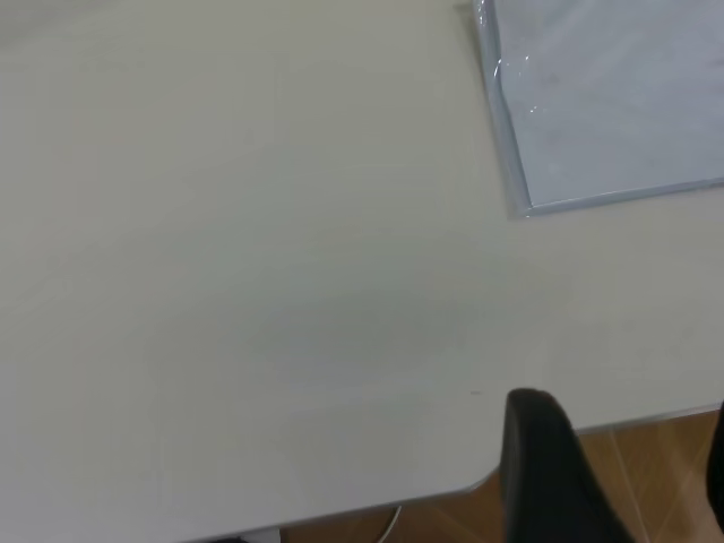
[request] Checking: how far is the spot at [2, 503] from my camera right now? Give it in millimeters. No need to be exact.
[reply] 463 mm
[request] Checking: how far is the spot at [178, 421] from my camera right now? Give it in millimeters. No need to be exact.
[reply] 481 mm
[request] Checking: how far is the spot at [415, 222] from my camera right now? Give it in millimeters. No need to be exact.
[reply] 540 mm
